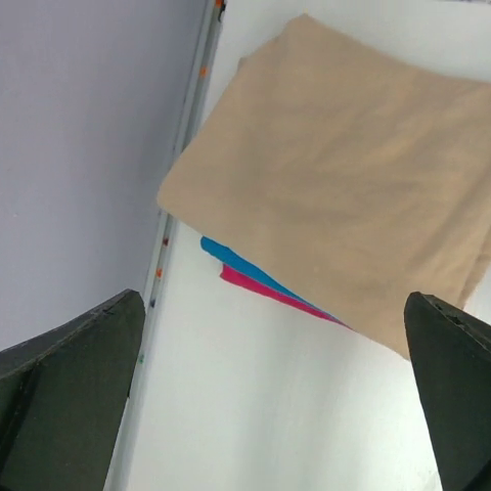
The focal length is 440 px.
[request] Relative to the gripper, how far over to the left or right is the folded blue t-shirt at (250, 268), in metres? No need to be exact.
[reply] 0.03 metres left
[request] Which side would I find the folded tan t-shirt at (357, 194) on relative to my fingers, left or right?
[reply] Right
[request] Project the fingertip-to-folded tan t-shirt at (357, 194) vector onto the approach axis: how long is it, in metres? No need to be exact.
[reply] 0.19 metres
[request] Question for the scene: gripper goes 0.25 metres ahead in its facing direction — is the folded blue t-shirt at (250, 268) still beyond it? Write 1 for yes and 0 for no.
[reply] 0
